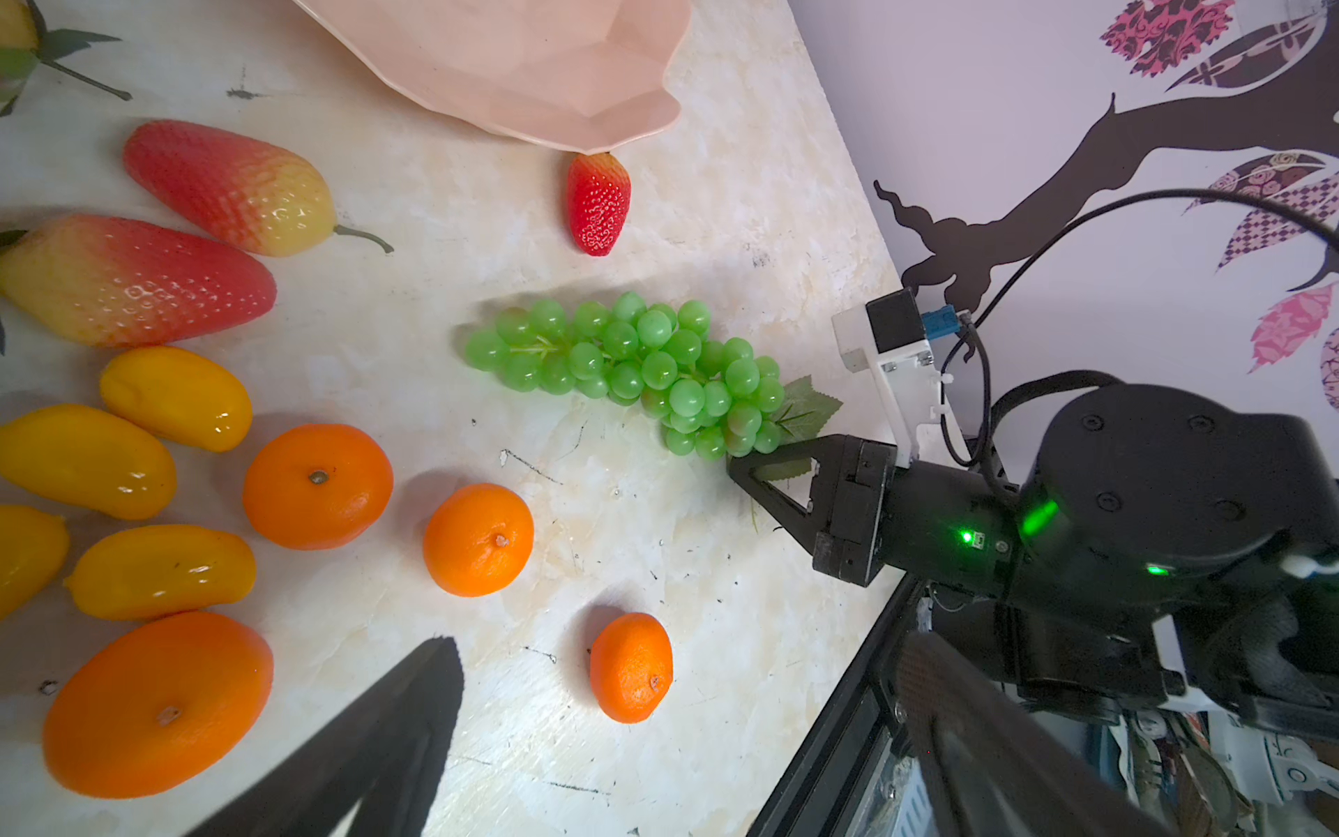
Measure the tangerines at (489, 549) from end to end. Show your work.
Actual size: about 4.0 cm
Opposite edges: (438, 509), (519, 573)
Size in pixels = sqrt((519 - 438)^2 + (573 - 509)^2) = 103 px
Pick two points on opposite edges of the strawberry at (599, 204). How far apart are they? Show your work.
Actual size: about 3.8 cm
Opposite edges: (565, 204), (630, 204)
Size in pixels = 630 - 565 = 65 px
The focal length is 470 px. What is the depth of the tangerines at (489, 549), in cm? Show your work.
Depth = focal length * actual size / size in pixels = 470 * 4.0 / 103 = 18.3 cm
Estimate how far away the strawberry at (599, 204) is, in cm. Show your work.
Depth = focal length * actual size / size in pixels = 470 * 3.8 / 65 = 27.5 cm
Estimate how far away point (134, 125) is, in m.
0.171
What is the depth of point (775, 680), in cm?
30.0
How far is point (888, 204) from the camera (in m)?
0.636
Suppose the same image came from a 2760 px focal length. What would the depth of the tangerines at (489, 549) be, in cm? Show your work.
Depth = focal length * actual size / size in pixels = 2760 * 4.0 / 103 = 107.2 cm
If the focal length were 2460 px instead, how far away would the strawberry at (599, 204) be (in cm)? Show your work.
Depth = focal length * actual size / size in pixels = 2460 * 3.8 / 65 = 143.8 cm
